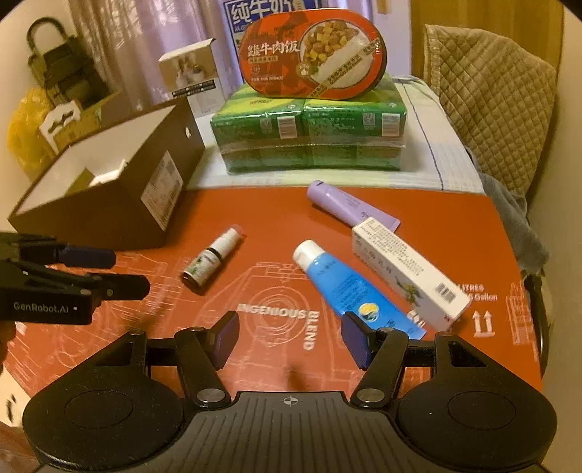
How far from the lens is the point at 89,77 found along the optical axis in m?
1.268

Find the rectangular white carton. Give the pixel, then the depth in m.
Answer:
(407, 271), 0.213 m

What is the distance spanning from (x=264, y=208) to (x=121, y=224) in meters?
0.192

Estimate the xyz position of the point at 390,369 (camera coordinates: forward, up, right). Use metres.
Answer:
(0.068, -0.033, 0.028)

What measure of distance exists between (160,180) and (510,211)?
2.330 ft

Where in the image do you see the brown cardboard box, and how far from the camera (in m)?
(109, 204), 0.273 m

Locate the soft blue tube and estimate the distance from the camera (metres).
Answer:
(342,287), 0.241 metres

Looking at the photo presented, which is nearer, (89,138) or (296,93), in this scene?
(296,93)

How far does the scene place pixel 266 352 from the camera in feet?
0.750

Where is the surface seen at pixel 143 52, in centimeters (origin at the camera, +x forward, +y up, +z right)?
(121.8, 128.4, -95.1)

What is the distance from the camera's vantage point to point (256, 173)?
15.64 inches

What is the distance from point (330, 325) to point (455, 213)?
0.692 feet

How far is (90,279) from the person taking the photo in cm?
13.6

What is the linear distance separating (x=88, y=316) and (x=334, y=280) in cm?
19.8

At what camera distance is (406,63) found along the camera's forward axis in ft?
1.795

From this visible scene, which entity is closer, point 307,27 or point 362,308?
point 362,308

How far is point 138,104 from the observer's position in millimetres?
1543

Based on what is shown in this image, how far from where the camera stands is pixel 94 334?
261mm

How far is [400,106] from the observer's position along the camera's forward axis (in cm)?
29.0

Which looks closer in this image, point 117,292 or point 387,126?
point 117,292
